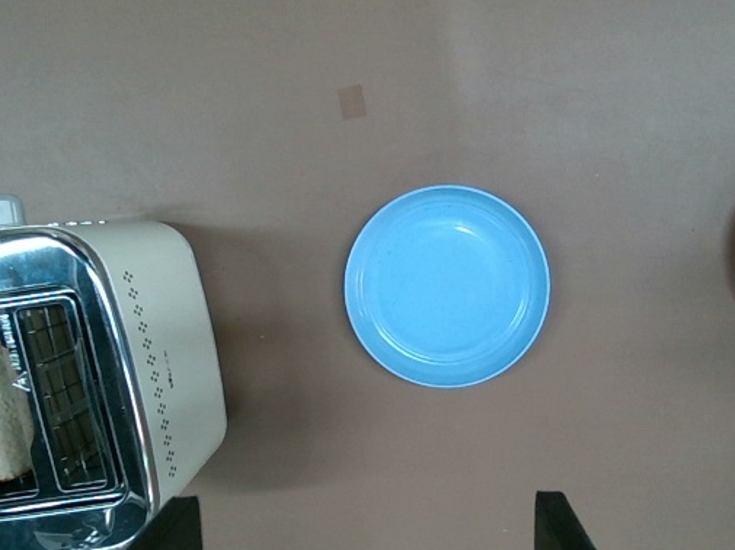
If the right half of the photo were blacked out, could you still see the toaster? Yes
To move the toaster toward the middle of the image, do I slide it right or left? Right
